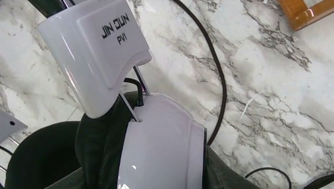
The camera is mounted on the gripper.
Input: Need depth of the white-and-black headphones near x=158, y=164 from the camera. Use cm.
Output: 10.9
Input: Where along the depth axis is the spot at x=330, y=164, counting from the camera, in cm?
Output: 30.2
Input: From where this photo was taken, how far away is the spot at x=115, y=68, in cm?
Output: 10.9
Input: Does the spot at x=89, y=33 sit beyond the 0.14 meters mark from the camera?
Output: no
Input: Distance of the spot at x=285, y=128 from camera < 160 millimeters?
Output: no
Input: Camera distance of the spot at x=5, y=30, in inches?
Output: 15.1
